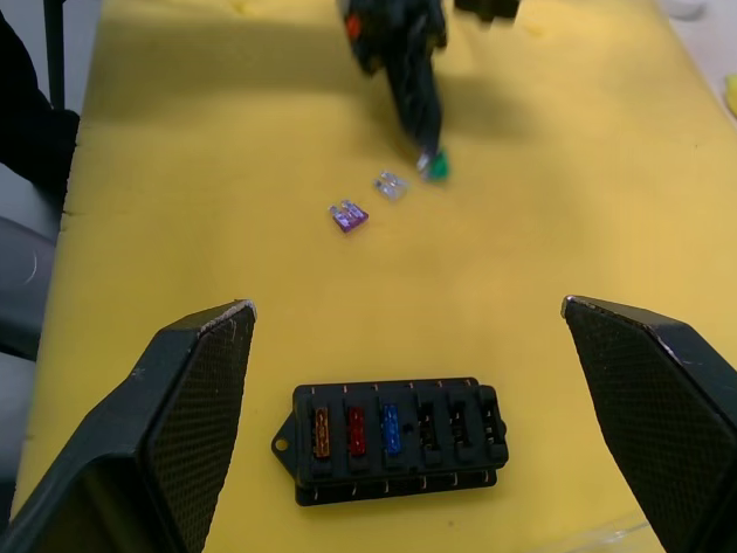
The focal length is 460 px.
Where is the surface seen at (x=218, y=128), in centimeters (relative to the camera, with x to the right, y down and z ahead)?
(-8.9, -8.8, 27.2)

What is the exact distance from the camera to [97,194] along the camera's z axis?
238 millimetres

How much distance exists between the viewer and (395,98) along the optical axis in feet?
0.944

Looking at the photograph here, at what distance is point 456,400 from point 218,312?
0.137m

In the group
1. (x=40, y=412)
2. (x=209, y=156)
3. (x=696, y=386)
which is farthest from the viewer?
(x=209, y=156)

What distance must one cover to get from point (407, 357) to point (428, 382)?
0.060 feet

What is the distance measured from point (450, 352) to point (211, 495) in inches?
6.99

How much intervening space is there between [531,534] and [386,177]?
20.3cm

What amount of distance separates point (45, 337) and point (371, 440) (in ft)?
0.497

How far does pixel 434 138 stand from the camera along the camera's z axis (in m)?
0.288

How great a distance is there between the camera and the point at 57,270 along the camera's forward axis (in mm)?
217

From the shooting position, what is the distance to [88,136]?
0.253 meters

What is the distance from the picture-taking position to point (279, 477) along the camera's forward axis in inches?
7.76

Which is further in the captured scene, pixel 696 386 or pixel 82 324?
pixel 82 324

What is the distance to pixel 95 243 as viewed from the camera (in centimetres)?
22.6

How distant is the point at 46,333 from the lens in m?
0.204

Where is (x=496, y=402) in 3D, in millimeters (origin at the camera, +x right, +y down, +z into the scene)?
(57, 57, 206)

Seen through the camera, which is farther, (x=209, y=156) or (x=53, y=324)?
(x=209, y=156)

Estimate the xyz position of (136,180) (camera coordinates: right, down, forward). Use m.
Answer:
(-0.125, -0.052, 0.246)

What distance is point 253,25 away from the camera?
0.316 m

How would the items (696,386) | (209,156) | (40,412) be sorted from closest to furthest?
(696,386)
(40,412)
(209,156)

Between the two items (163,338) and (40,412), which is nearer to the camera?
(163,338)
